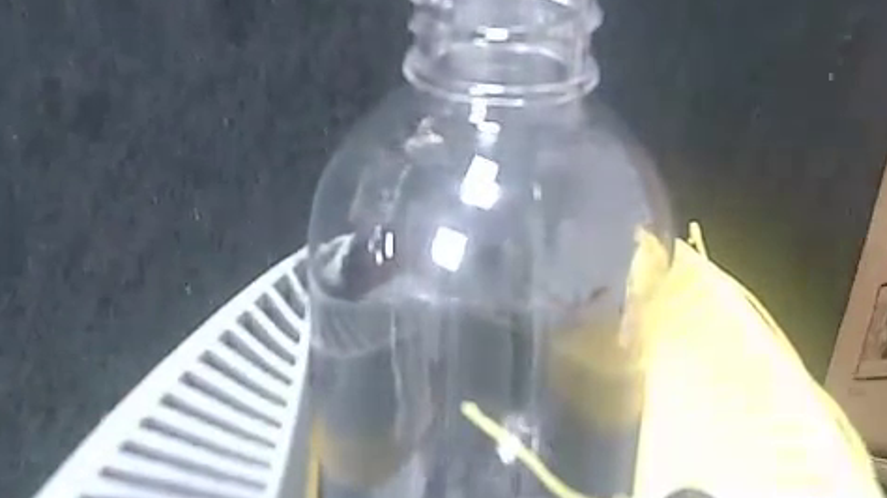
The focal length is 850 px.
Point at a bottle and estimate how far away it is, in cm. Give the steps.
Location: (483, 208)
Opposite edges: (307, 267), (631, 267)
Apparent span = 631 - 307 = 324 px
Physical span ≈ 3.9 cm
Distance from the camera = focal length * physical span / apparent span = 850 * 3.9 / 324 = 10.2 cm
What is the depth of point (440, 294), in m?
0.09
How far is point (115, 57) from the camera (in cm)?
21.9
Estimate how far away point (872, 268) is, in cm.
20.3
